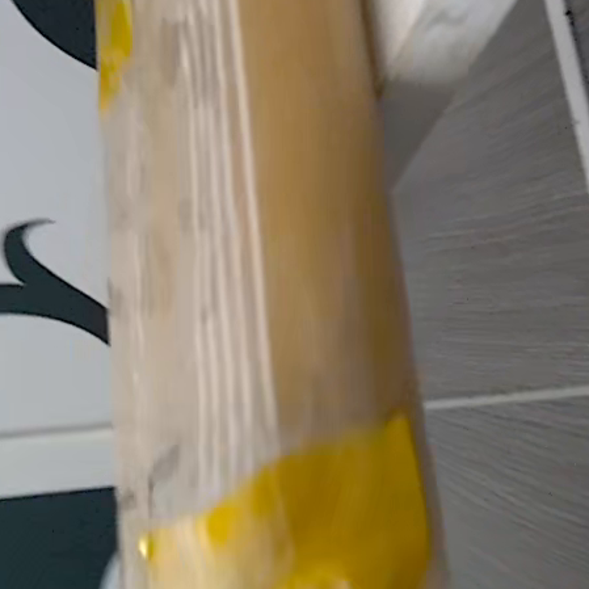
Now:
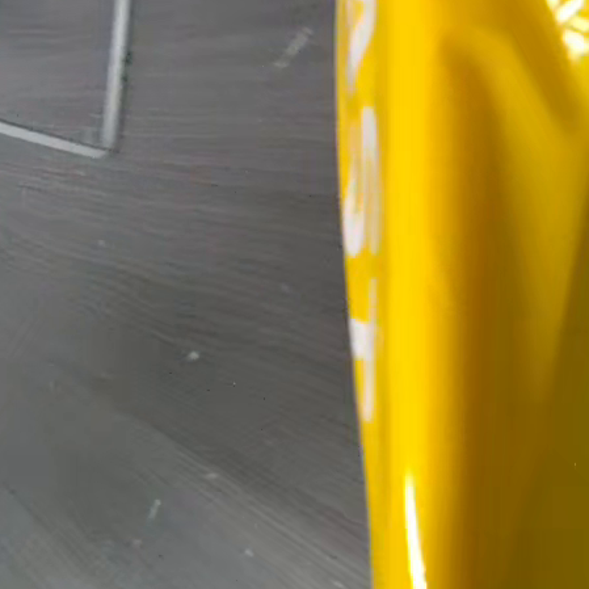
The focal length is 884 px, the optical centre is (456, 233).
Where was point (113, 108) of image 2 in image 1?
out of view
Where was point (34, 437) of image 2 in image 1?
out of view
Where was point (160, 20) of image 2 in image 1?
out of view
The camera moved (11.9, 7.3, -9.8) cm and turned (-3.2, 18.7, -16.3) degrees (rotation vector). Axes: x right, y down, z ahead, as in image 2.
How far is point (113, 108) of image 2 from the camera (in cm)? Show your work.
Same point in image 1: out of view, so can't triangulate
Depth ~ 44.1 cm
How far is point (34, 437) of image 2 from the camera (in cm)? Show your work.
Same point in image 1: out of view, so can't triangulate
Depth ~ 44.0 cm
